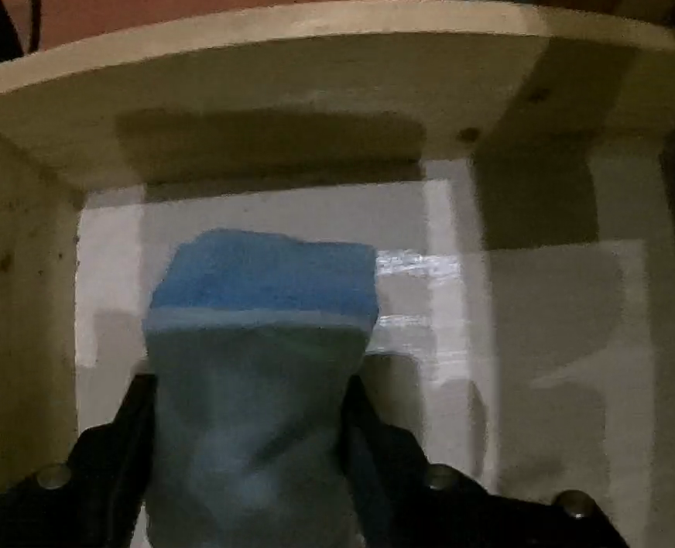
How far away from the viewer does the spot at pixel 148,141 sit? Measure in mm. Reply in plain English.
=> Approximately 124 mm.
What depth would a depth sensor at the camera report for the spot at pixel 299,48? Measure in mm. Reply in plain English.
=> The spot at pixel 299,48 sits about 98 mm away.
Tell me the distance between the camera and the spot at pixel 567,293. Measure in mm. Reply in plain English.
=> About 156 mm.
Where along the depth axis is the spot at pixel 399,320, counting from the camera? Measure in mm. Reply in plain English.
=> Approximately 153 mm.
Distance of the spot at pixel 299,48 relative to the spot at pixel 567,293? Measure in mm. Reply in plain English.
=> About 122 mm.
What's the camera depth reading for the spot at pixel 84,254? Measure in mm. Reply in plain English.
=> Around 144 mm.
